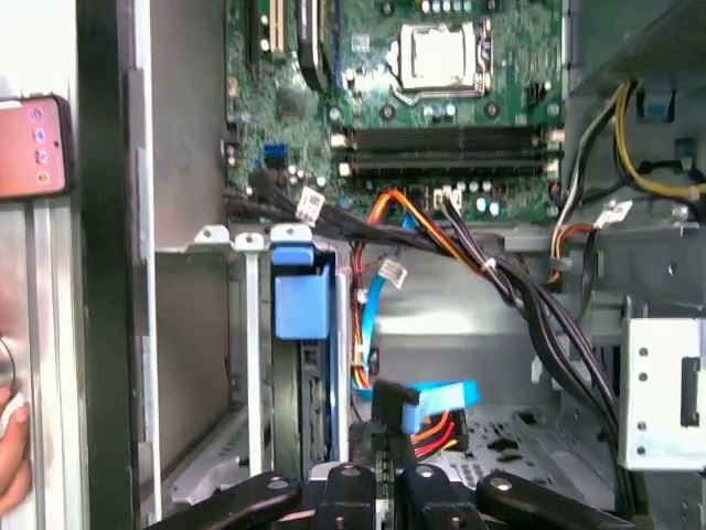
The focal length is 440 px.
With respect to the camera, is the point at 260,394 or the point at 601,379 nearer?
the point at 260,394

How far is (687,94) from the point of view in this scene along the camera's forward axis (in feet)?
1.025

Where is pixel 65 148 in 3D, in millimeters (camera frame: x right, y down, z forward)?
(-226, -95, 339)

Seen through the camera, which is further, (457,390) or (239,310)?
(239,310)

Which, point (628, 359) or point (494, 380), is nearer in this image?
point (628, 359)

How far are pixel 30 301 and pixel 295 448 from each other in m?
0.300

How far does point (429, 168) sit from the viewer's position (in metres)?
0.297

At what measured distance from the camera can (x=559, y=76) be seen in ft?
1.015

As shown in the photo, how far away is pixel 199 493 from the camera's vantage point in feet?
0.650

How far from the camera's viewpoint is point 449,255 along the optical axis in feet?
0.891

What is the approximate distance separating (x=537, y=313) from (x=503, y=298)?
0.108 ft

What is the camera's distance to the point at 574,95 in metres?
0.319

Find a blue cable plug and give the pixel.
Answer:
(441, 401)

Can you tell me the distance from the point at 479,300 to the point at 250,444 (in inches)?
8.22

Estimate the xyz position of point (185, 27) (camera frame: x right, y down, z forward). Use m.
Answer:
(-0.100, -0.145, 0.258)

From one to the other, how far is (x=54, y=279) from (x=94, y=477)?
24.2cm

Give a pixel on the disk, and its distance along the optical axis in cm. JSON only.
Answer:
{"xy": [301, 297], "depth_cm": 18.5}

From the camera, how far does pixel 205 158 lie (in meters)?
0.287

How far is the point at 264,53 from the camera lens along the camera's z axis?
32.0cm
